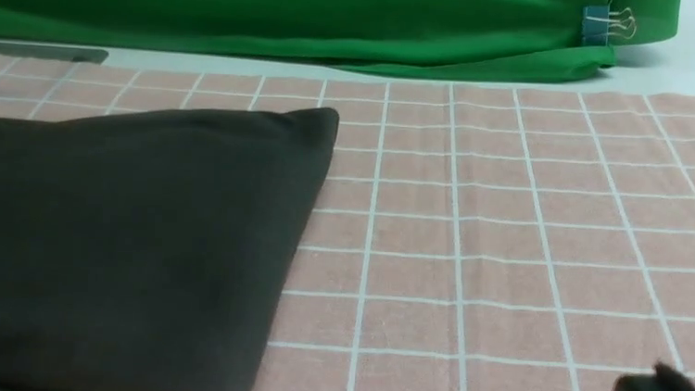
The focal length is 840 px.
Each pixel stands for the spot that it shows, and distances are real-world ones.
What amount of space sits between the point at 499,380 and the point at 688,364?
0.294ft

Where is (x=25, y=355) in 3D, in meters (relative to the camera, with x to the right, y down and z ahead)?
(-0.132, 0.066, 0.349)

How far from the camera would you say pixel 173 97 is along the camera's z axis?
62.4cm

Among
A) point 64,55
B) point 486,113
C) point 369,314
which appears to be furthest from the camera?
point 64,55

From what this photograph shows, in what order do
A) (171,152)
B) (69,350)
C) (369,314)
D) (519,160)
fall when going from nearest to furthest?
(69,350), (369,314), (171,152), (519,160)

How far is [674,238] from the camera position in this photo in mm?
473

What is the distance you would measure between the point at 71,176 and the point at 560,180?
0.958 ft

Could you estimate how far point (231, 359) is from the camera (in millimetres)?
353

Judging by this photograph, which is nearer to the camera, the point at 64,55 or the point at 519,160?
the point at 519,160

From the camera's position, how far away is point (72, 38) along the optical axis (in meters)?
0.717

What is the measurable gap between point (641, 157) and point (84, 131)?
0.357m

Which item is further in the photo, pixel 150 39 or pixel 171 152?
pixel 150 39

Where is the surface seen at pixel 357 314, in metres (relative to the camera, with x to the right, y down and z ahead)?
(0.005, 0.058, 0.406)

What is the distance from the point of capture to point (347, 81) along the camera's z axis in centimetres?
66.1

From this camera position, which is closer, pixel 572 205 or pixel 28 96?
pixel 572 205

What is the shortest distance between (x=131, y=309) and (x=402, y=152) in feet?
0.796

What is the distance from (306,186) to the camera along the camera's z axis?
1.554 feet

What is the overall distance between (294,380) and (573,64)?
0.420 meters

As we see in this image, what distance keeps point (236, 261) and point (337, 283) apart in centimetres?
5.7

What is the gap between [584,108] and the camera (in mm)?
629

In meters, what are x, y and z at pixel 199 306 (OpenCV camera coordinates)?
(-0.065, 0.049, 0.373)

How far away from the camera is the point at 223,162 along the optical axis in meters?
0.473

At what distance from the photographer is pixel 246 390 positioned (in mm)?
343
